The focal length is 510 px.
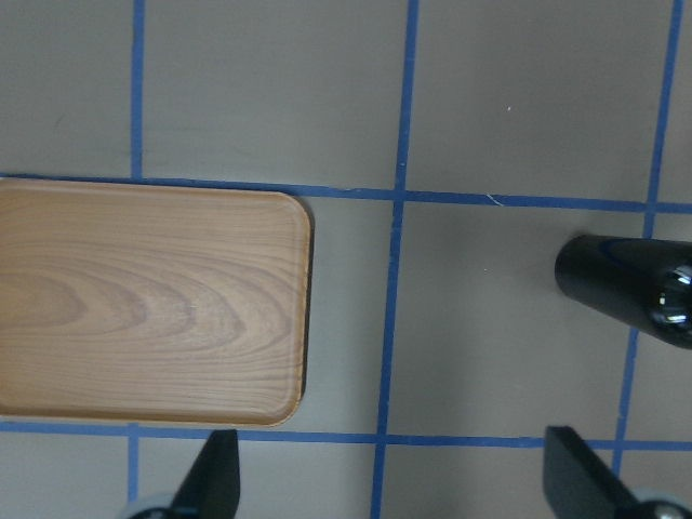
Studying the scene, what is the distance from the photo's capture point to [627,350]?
1.651ft

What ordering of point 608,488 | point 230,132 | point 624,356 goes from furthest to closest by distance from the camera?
point 624,356, point 230,132, point 608,488

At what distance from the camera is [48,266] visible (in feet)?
1.535

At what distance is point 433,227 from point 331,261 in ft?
0.333

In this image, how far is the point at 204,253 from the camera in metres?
0.472

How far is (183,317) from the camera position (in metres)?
0.479

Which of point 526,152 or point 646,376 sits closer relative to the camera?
point 526,152

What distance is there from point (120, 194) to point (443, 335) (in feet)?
1.088

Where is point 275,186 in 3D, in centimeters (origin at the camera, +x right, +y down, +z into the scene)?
(-7.4, -6.7, 47.0)

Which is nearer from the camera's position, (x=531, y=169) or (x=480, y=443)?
(x=531, y=169)

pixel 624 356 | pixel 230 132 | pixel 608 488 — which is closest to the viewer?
pixel 608 488

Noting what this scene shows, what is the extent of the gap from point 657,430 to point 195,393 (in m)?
0.467

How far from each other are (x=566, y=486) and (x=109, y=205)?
449mm

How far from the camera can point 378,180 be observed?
18.58 inches

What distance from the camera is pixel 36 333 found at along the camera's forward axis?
0.475m

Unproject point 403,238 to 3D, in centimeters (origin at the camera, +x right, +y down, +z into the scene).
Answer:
(4.7, -1.9, 48.0)

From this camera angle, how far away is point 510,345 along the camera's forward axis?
498 mm

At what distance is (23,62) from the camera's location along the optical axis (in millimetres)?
446

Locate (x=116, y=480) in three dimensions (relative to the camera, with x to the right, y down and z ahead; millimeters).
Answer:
(-236, 220, 499)

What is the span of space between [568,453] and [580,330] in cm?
40.9

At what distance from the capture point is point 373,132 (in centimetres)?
46.6

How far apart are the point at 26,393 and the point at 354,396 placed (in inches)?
12.36
